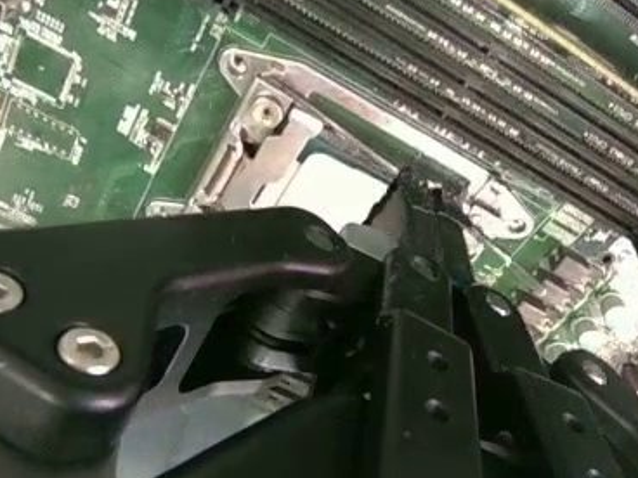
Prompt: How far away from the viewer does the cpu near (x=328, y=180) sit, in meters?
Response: Around 0.195 m.

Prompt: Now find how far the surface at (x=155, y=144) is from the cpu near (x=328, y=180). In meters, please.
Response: Around 0.052 m.

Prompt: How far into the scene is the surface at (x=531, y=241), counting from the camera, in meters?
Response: Around 0.207 m.

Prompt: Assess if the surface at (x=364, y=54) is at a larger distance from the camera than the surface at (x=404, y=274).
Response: Yes.

